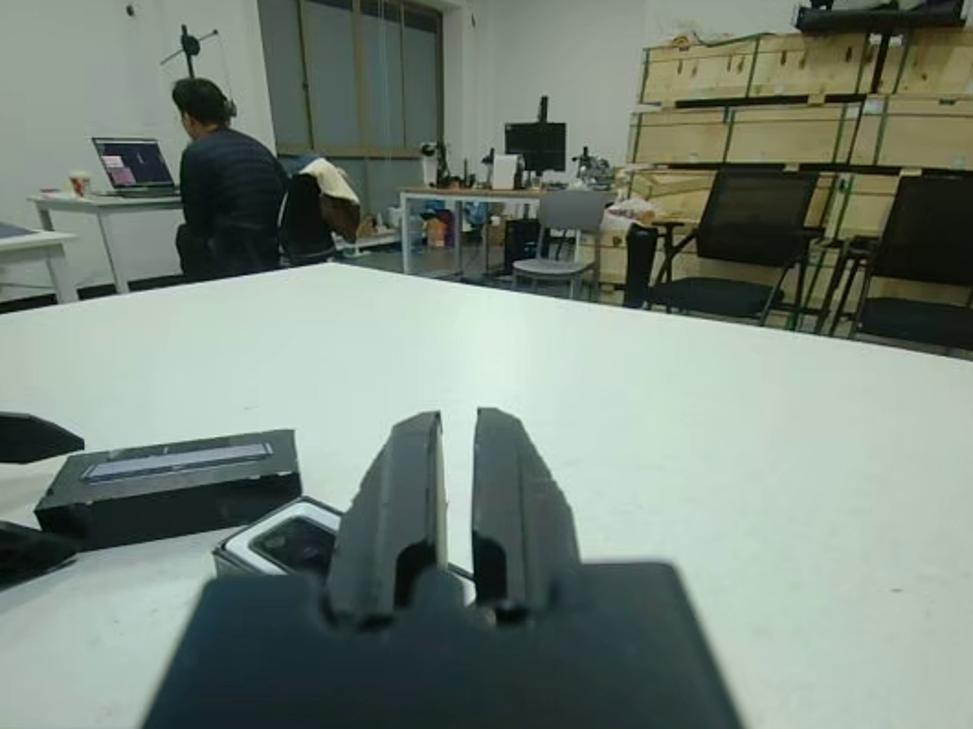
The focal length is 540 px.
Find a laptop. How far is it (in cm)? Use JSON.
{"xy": [140, 164], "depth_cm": 287.2}
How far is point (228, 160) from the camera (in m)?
2.152
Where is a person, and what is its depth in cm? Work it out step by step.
Location: (232, 199)
Endpoints: (181, 180), (287, 177)
Span in the image = sqrt((287 - 181)**2 + (180 - 177)**2) = 106 px
True span ~ 41.9 cm
Distance = focal length * true span / span in the image = 540 * 41.9 / 106 = 213.5 cm
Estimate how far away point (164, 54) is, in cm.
334.3
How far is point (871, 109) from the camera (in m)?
2.264
